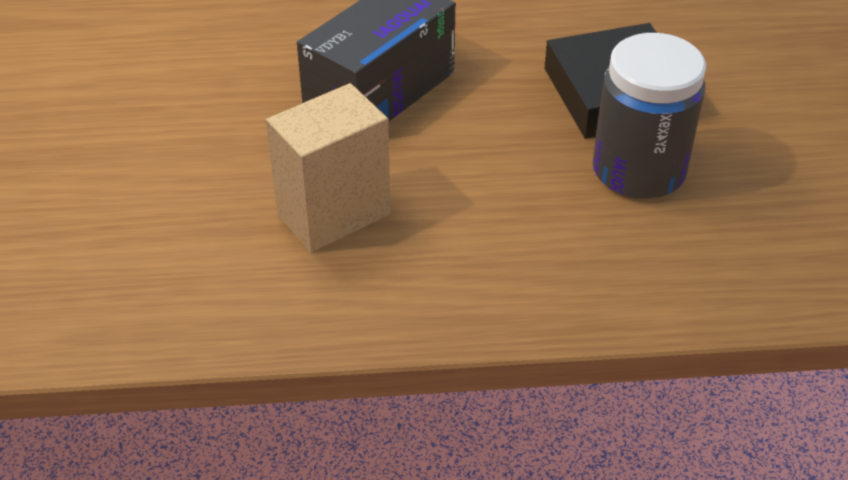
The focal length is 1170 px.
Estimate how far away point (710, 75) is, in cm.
98.7
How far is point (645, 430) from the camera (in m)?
1.471
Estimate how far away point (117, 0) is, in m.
1.064
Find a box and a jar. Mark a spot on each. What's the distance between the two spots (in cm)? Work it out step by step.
Box: at (381, 52), depth ≈ 89.0 cm
Jar: at (649, 115), depth ≈ 81.7 cm
Offset across the image ≈ 19.8 cm
Depth offset = 89.0 - 81.7 = 7.3 cm
Total distance = √(offset across the image² + depth offset²) = √(19.8² + 7.3²) = 21.1 cm
